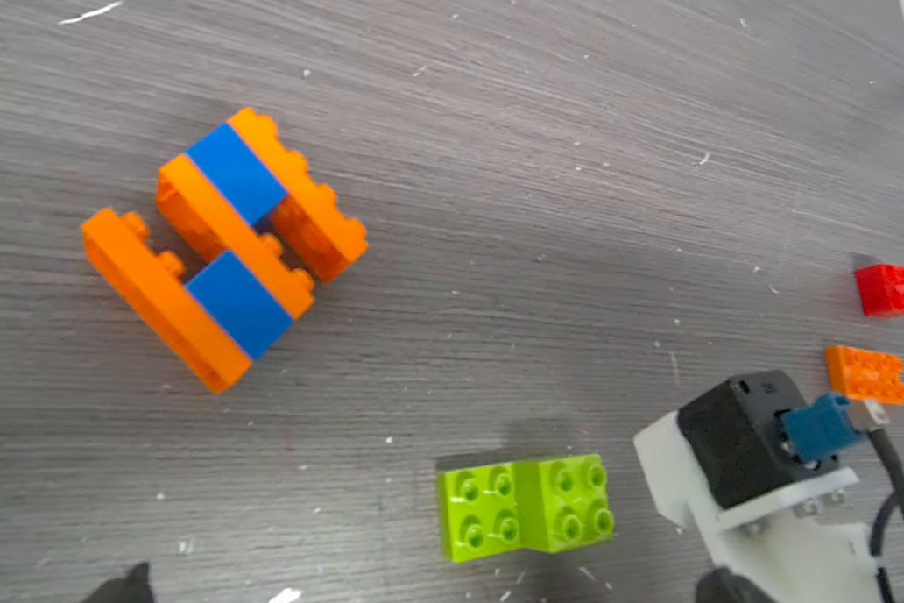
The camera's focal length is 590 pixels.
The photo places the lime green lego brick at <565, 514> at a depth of 8.9 inches.
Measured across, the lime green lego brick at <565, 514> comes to 1.4 inches.
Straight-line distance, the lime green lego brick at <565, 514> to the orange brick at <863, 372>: 11.0 inches.
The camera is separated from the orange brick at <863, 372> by 14.9 inches.
